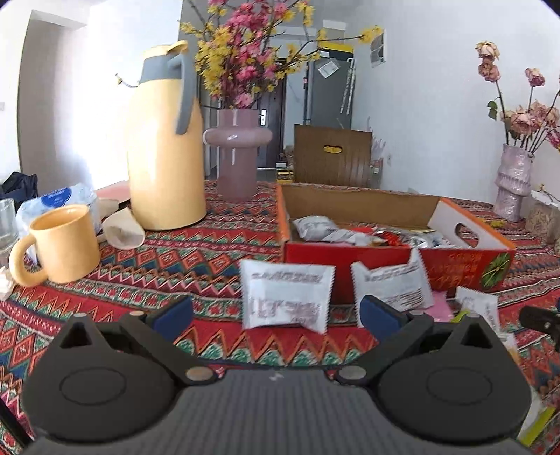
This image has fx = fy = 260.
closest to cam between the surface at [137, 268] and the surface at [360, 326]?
surface at [360, 326]
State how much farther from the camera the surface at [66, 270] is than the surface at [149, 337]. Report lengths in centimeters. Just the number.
17.1
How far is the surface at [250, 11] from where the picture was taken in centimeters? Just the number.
33.5
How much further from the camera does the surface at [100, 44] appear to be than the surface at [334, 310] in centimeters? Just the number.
154.9
